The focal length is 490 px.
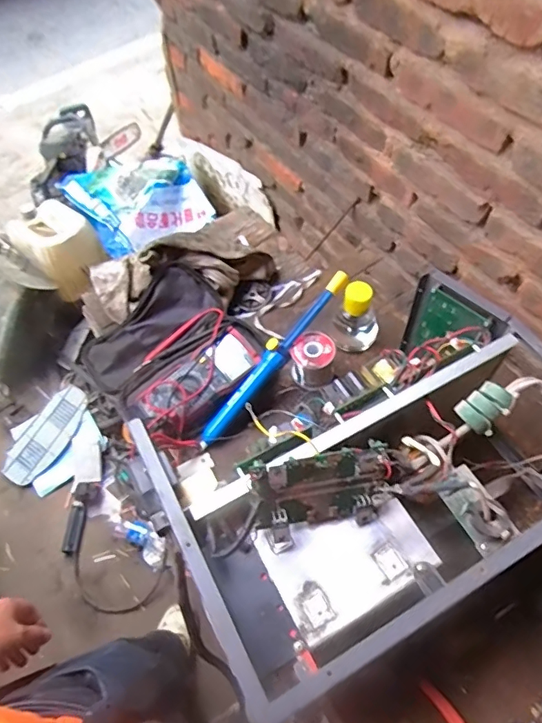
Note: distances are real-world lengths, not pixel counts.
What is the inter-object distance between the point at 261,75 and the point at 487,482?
100.4cm

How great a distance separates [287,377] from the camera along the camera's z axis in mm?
765

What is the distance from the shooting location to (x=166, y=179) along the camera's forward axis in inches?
63.95

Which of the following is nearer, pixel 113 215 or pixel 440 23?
pixel 440 23

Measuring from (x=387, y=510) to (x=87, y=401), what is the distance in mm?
1366

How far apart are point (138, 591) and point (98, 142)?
1672 millimetres

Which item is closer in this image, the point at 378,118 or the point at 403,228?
the point at 378,118

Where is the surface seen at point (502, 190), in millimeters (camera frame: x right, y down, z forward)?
(363, -268, 767)

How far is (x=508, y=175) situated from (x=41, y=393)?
1.595 metres

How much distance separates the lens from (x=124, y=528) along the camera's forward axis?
1.450 metres

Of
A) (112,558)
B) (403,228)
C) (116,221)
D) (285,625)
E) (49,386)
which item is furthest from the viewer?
(49,386)

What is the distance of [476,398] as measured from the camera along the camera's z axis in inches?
20.59

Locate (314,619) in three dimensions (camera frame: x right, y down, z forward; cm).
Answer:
(3.9, 23.5, 44.5)

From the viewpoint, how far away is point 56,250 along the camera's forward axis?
157.1 centimetres

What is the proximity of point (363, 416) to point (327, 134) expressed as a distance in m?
0.785

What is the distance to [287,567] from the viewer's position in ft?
1.535

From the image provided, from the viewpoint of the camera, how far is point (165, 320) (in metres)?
0.790

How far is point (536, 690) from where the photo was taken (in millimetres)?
514

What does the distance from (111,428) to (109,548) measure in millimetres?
391

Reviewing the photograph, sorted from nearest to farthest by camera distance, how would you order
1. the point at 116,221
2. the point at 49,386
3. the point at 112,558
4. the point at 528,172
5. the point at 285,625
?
1. the point at 285,625
2. the point at 528,172
3. the point at 112,558
4. the point at 116,221
5. the point at 49,386

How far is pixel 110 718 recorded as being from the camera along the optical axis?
439 millimetres

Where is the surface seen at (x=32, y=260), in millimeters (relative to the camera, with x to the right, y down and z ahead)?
(-789, -335, 1619)

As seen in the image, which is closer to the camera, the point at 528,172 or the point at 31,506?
the point at 528,172
